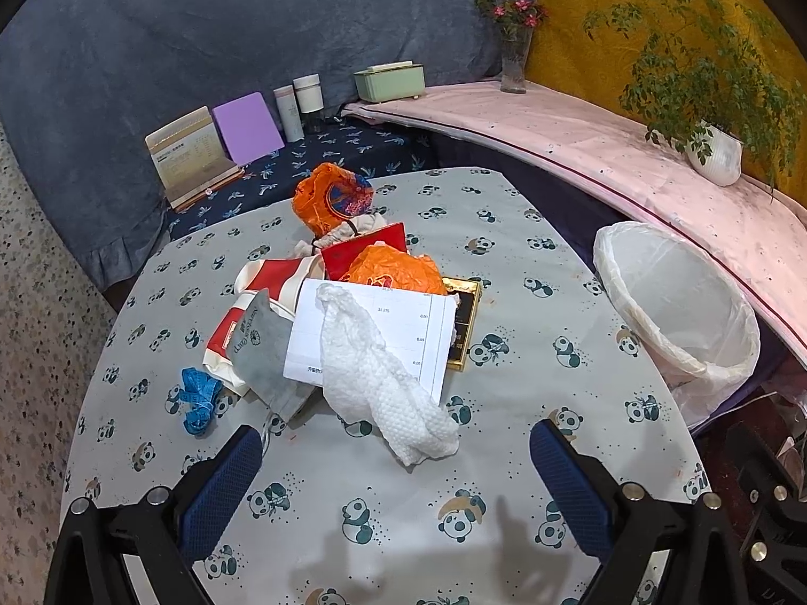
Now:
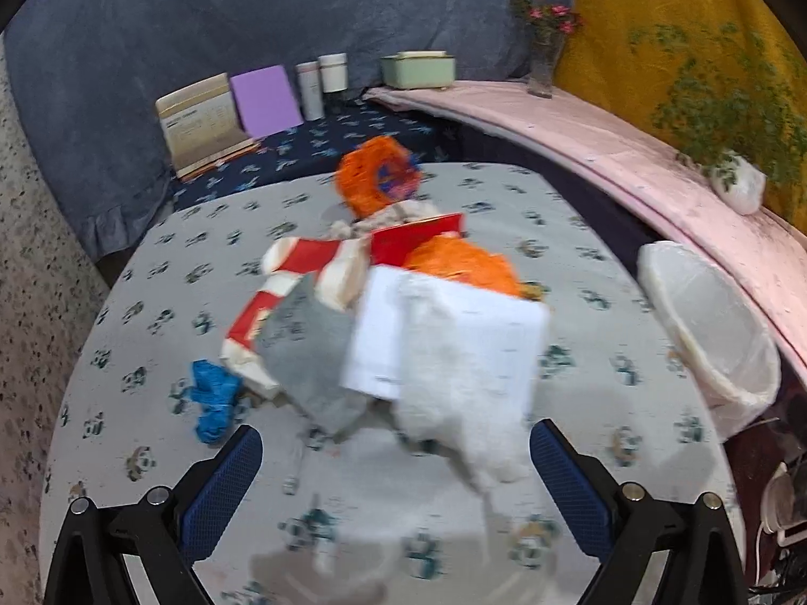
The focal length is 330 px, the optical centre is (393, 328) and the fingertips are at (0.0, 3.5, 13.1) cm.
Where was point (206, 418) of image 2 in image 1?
[192, 413]
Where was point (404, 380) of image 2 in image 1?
[324, 369]
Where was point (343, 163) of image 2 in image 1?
[299, 190]
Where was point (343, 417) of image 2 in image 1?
[293, 406]
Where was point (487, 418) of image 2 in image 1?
[399, 399]
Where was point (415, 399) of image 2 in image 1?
[335, 384]
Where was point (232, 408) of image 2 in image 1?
[213, 405]
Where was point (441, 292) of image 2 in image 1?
[353, 294]
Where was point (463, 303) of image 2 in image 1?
[376, 302]
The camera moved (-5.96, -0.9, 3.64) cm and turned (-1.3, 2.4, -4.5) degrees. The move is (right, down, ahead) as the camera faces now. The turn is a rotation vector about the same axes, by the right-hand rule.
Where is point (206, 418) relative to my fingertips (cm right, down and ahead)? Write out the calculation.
Match in image 1: (192, 413)
Lens distortion: too large to triangulate
Depth by eye ≈ 20.6 cm
Right of the camera ≈ -13.6 cm
Down from the camera ≈ 6.6 cm
Offset = (right, down, depth) - fingertips = (-13.6, 6.6, 20.6) - (0.0, 3.5, 13.1) = (-13.6, 3.1, 7.5) cm
Is that point where the fingertips would close? no
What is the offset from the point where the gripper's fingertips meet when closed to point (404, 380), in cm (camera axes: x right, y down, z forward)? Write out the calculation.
Match in image 1: (324, 369)
Lens distortion: small
With the camera's turn undone = (324, 369) rotated by (1.3, -2.4, 4.5) degrees = (307, 356)
Parallax in x = 307 - 404 = -97 px
Pixels from centre = 307 - 393 = -86 px
Depth = (focal length × move right - pixels from centre × move ahead) / parallax = (330 × (-5.96) - (-86) × 3.64) / (-97) = (-1966.8 - (-313.04)) / (-97) = -1653.76 / (-97) = 17.0 cm
Right of the camera = (x - centre x) × depth / focal length = (404 - 393) × 17.0 / 330 = 0.6 cm
Down from the camera = (y - centre y) × depth / focal length = (380 - 328) × 17.0 / 330 = 2.7 cm
Offset = (right, down, depth) - fingertips = (0.6, 2.7, 17.0) - (0.0, 3.5, 13.1) = (0.6, -0.8, 3.9) cm
Is that point where the fingertips would close? no
